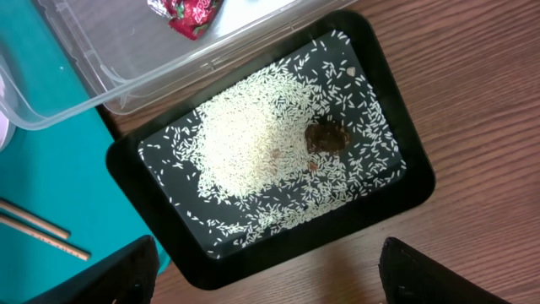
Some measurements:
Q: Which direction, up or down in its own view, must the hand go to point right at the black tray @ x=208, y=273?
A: Down
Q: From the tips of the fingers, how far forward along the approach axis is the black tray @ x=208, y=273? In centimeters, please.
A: 15.6 centimetres
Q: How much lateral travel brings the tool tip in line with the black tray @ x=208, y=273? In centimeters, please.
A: Left by 6.9 centimetres
